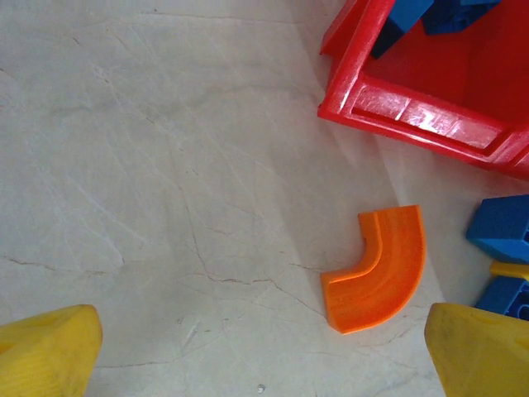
If I poke the curved orange lego at (364, 295) on its right side, will it slide toward the centre of the photo?
1. yes
2. no

1

Suppose the right side of the image were blacked out. Would the curved orange lego at (364, 295) be hidden?
1. yes
2. no

1

Someone sees this photo reflected in a mirror. Which half, right or left, should they look at to find the blue brick at (498, 229)?
1. right
2. left

2

